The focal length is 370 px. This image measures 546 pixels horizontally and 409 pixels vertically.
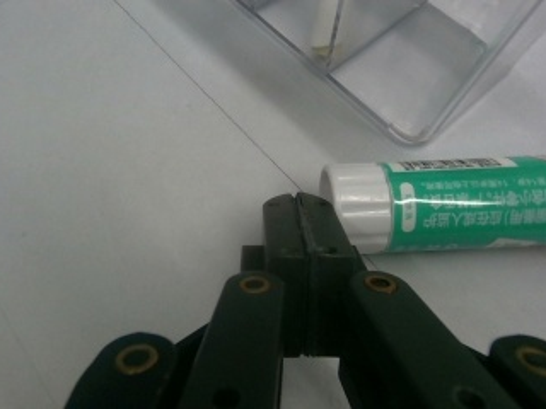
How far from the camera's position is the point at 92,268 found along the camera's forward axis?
0.108 m

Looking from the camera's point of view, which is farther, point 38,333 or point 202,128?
point 202,128

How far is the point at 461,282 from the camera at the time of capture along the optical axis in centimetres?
10.9

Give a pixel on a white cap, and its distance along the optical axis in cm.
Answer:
(355, 205), 9.2 cm

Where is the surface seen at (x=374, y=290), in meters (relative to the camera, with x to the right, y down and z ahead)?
(0.019, 0.016, 0.069)

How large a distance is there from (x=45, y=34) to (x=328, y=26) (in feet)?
0.364

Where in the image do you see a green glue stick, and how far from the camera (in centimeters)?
(487, 205), 9.3 centimeters

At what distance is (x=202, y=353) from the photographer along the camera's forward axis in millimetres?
53

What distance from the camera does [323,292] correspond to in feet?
0.246

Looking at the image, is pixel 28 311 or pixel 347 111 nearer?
pixel 28 311

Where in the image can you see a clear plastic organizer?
(401, 58)

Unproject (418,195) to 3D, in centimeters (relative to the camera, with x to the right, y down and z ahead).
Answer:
(3.6, -0.2, 9.3)

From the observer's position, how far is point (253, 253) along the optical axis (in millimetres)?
88

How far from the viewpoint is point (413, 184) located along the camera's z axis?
0.305 feet

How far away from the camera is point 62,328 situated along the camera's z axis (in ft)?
0.333

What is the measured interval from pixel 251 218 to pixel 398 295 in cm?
5.7

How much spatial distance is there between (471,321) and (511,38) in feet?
0.364

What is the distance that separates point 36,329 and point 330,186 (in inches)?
3.56

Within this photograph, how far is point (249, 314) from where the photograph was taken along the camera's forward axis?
0.203 feet
